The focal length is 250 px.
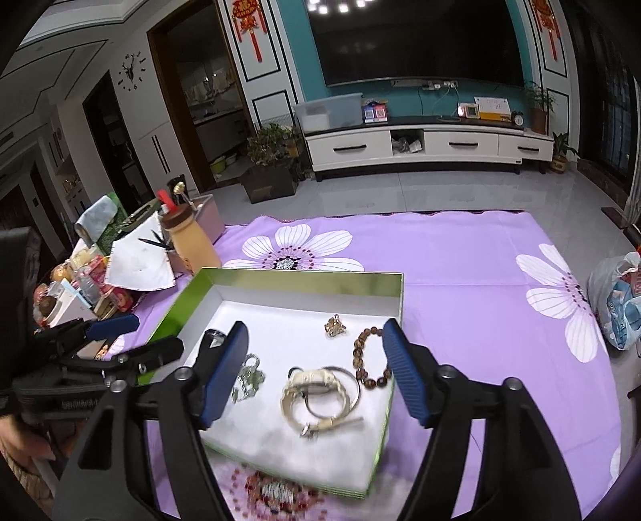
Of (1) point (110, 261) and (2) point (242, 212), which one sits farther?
(2) point (242, 212)

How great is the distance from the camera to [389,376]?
223 millimetres

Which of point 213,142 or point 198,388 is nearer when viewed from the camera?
point 198,388

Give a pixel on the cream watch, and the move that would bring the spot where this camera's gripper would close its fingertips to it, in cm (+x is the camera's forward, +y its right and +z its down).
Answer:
[316, 386], offset (8.5, -0.2, 8.4)

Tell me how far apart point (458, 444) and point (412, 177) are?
1.803 metres

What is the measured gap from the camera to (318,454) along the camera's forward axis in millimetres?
178

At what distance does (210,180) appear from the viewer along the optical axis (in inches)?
103.02

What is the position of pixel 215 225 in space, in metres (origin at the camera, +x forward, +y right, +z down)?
(0.537, -0.237, -0.082)

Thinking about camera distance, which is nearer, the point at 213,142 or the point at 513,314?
the point at 513,314

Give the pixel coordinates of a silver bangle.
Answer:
[353, 394]

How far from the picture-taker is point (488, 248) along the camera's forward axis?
330mm

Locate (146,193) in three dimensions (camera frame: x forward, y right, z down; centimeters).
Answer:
(317.2, -275.6, -107.5)

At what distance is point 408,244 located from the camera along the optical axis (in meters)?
0.385

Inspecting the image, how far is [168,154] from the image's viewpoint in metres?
2.219

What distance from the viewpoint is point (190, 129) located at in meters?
2.175

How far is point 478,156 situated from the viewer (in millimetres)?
1398

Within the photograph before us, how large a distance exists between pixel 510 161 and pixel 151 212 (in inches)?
84.51

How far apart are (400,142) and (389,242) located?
1505mm

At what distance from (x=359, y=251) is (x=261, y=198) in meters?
1.566
